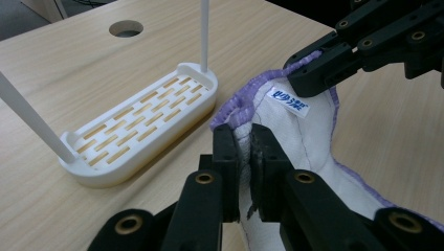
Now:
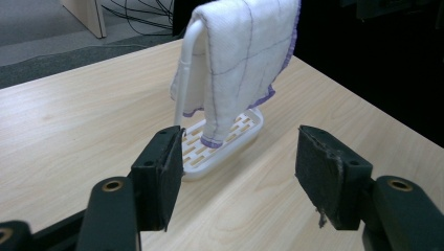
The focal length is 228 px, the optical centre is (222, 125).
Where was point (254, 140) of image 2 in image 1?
[212, 113]
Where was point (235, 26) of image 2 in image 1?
out of view
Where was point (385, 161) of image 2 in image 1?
[396, 113]
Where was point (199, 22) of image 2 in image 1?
out of view
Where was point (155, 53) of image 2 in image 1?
[79, 23]
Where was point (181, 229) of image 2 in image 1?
out of view
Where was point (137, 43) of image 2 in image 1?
hidden
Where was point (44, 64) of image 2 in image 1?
hidden
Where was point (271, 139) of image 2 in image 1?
hidden
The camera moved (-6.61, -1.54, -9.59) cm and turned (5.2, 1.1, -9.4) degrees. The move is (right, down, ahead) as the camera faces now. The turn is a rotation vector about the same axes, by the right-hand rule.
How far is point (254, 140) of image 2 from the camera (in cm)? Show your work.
In image 1: (212, 113)
Lens distortion: small
Without the rotation = (212, 113) rotated by (-5.2, -1.1, 9.4) degrees = (208, 132)
Parallax in x = 208 - 254 = -46 px
Pixels from centre = 208 - 222 = -14 px
Depth = (focal length * move right - pixels from centre * move ahead) / parallax = (228 * (-6.61) - (-14) * (-9.59)) / (-46) = (-1507.08 - 134.26) / (-46) = -1641.34 / (-46) = 35.7 cm
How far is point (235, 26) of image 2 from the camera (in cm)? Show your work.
In image 1: out of view, so can't triangulate
Depth ≈ 15.9 cm
